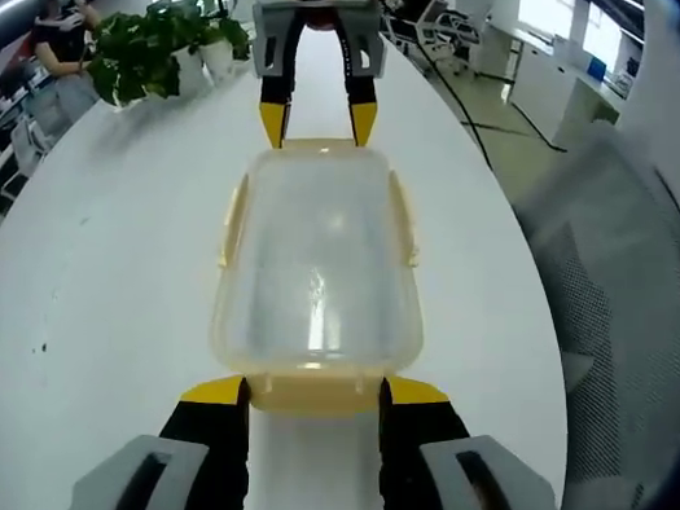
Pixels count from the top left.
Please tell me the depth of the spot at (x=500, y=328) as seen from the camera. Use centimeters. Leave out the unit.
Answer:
20.9
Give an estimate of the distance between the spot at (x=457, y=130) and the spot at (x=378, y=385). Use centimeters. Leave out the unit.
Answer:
41.0
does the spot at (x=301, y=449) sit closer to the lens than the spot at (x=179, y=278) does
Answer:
Yes.
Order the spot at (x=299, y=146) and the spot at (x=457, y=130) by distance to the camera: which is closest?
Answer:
spot at (x=299, y=146)
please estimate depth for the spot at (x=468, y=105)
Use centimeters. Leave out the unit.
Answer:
207.4
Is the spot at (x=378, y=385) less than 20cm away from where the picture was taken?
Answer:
Yes.
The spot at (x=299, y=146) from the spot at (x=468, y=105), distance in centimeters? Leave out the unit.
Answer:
256.6
